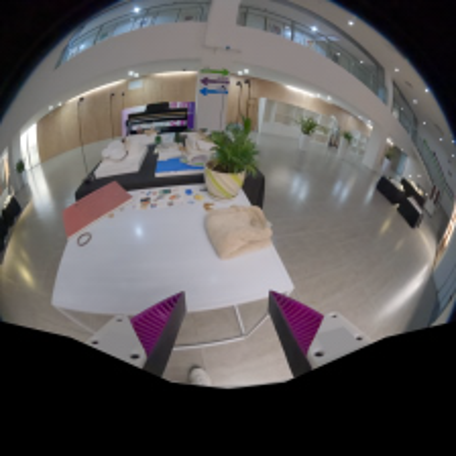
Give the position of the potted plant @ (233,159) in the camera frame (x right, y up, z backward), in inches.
(0.7, 9.6, -24.2)
